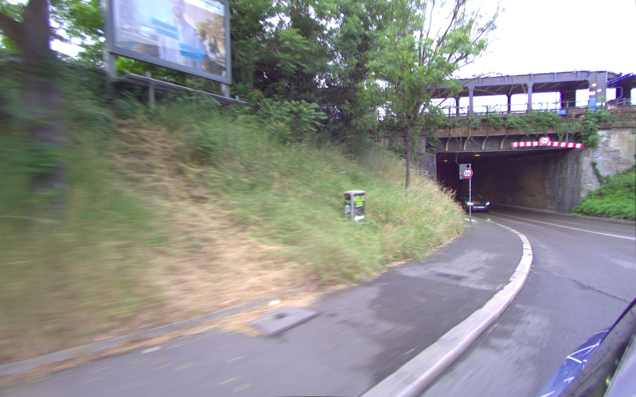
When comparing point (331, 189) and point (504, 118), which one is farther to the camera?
point (504, 118)

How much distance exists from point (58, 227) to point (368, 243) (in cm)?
513

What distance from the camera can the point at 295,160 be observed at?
9.83 meters

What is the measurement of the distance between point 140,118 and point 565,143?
23727 mm

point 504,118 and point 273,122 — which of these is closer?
point 273,122

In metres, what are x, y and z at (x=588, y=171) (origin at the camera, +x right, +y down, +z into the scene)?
(17.10, -1.40, 20.49)

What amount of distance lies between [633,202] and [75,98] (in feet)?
80.4

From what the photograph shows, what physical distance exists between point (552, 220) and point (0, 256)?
21.9m

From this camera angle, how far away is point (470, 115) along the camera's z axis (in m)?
21.3

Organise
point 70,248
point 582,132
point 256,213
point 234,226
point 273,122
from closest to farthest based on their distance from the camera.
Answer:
1. point 70,248
2. point 234,226
3. point 256,213
4. point 273,122
5. point 582,132

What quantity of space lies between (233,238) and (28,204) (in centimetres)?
248

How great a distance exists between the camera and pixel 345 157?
13.7m

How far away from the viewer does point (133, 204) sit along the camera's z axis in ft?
14.8

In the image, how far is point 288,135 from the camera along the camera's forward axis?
11.2 metres

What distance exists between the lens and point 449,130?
2142 cm

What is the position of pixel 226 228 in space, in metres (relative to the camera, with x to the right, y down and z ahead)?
(-1.45, 0.53, 5.46)

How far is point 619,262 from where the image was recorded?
7401 millimetres

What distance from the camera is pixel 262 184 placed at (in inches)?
282

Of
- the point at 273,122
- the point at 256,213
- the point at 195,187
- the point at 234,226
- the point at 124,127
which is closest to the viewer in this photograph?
the point at 234,226

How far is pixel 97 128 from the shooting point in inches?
270

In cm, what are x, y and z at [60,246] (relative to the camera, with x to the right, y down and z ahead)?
(-259, 51, 336)

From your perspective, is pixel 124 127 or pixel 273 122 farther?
pixel 273 122

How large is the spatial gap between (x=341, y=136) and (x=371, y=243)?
865 centimetres
